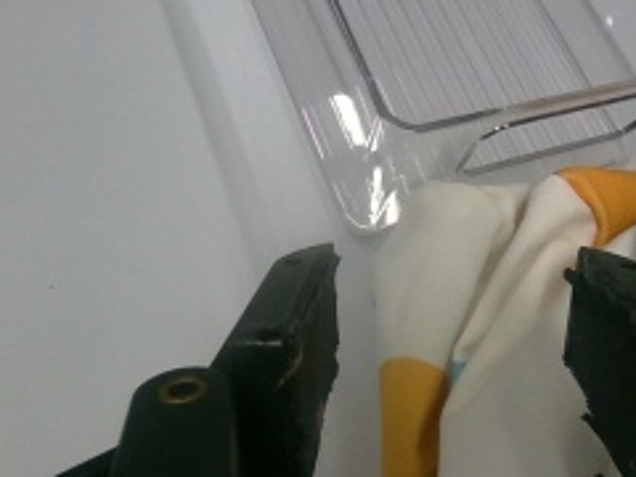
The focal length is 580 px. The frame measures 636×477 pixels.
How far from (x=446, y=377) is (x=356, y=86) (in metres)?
0.148

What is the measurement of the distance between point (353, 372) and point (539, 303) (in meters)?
0.073

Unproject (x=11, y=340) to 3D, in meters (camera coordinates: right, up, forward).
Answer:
(-0.099, -0.034, 0.202)

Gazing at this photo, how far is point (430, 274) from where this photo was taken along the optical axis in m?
0.177

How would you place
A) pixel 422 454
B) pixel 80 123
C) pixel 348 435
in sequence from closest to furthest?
pixel 422 454
pixel 348 435
pixel 80 123

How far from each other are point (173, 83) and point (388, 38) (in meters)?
0.102

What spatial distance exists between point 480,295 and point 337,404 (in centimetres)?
6.6

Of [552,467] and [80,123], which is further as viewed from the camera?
[80,123]

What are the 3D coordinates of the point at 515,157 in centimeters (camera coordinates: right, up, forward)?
(9.1, 3.7, 25.7)

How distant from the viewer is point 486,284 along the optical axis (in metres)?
0.179

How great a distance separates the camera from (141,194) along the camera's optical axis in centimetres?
23.0

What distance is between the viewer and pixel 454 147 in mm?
178

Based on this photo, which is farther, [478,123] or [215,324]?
[215,324]

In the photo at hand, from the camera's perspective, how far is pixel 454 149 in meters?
0.180

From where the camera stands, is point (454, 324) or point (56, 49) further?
point (56, 49)

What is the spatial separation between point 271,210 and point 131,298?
6.1 cm

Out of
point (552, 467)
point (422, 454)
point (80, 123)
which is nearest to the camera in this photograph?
point (552, 467)

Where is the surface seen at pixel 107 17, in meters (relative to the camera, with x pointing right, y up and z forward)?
(-0.088, 0.094, 0.264)

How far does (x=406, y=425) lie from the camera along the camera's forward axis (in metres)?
0.163

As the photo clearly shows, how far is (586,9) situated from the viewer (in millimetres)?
308

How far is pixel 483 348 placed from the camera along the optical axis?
168 millimetres

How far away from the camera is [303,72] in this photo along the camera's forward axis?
0.263 metres

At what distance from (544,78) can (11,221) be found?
0.793 ft
